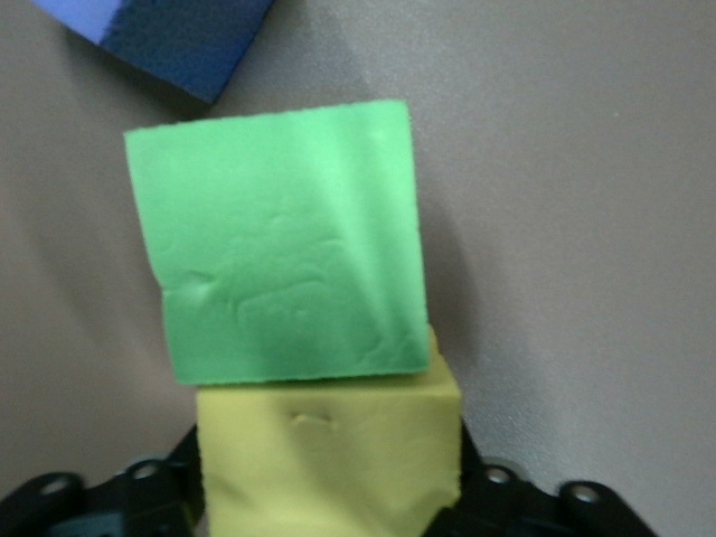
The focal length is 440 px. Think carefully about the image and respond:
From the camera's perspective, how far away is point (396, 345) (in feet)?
0.32

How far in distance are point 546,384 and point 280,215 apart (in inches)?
4.74

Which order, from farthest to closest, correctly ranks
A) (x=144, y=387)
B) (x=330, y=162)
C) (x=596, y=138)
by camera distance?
(x=144, y=387)
(x=596, y=138)
(x=330, y=162)

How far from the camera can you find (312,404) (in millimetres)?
101

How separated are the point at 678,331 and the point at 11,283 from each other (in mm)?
246

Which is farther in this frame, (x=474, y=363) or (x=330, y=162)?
(x=474, y=363)

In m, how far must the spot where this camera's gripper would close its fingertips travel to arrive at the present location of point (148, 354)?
0.08

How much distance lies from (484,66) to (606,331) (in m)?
0.10

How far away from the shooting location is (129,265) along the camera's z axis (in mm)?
159

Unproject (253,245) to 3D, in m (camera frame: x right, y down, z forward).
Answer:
(-0.023, -0.006, 0.094)

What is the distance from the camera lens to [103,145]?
5.98 inches

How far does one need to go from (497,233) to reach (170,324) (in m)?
0.11

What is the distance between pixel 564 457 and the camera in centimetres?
16.3

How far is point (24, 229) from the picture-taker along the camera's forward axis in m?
0.16

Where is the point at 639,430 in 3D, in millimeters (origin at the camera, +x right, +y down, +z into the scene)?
(104, 59, 160)

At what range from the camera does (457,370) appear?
0.16m

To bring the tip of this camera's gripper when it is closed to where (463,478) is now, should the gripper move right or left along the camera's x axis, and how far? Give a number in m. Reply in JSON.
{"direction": "right", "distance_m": 0.038}

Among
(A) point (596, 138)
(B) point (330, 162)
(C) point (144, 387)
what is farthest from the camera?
(C) point (144, 387)

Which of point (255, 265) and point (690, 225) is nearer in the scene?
point (255, 265)

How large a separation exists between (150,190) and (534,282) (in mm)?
124

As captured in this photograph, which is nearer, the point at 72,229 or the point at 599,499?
the point at 599,499

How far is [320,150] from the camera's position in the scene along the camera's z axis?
0.09m

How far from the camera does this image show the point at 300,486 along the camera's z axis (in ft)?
0.34

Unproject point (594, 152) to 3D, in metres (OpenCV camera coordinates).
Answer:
(0.078, -0.040, 0.144)

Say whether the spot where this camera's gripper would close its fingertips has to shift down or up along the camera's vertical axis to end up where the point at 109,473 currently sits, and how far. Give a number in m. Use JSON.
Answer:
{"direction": "down", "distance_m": 0.019}

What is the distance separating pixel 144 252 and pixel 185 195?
0.08 m

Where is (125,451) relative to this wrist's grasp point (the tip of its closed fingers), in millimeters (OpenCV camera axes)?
(-84, 9, 8)
